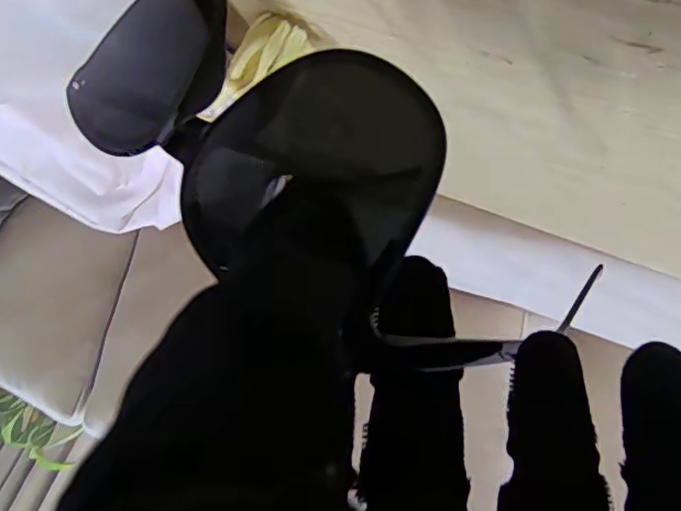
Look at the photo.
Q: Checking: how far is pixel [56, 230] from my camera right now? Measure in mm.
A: 631 mm
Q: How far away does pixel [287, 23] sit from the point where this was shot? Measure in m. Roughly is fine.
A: 0.28 m
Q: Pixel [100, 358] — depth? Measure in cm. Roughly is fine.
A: 56 cm
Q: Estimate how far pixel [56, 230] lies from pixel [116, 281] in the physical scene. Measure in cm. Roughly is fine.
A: 10 cm
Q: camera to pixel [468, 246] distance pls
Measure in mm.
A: 470 mm
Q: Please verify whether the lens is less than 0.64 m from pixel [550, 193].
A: yes
